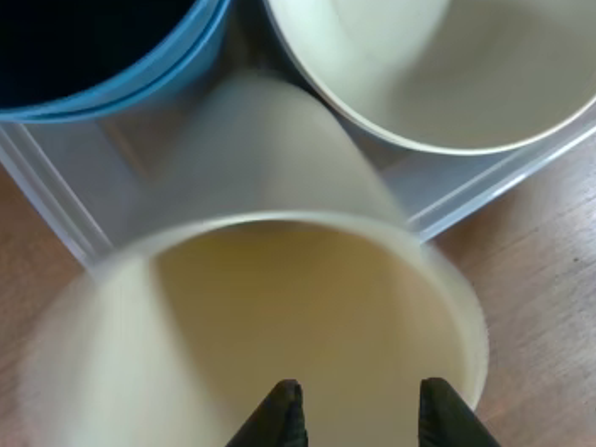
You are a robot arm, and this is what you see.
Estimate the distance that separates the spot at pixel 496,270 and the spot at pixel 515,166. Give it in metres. 0.129 m
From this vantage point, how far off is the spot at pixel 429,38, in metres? 0.270 m
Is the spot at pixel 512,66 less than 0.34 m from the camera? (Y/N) Y
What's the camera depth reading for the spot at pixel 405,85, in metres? 0.268 m
